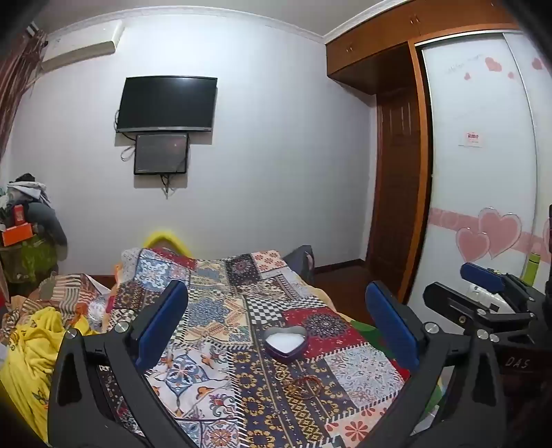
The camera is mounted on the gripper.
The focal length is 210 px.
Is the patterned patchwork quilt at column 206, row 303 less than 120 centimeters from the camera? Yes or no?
yes
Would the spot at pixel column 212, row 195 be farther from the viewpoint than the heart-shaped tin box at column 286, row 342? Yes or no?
yes
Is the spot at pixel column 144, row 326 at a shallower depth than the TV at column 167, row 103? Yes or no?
yes
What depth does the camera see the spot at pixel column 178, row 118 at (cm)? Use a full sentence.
The estimated depth of the spot at pixel column 178, row 118 from the camera is 123.7 centimeters.
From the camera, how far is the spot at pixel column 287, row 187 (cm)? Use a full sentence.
From where the picture was taken, the spot at pixel column 287, row 187 is about 178.6 centimeters away.
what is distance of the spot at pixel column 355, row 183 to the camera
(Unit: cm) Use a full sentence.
The range from the camera to the spot at pixel column 355, row 183 is 210.9 centimeters.
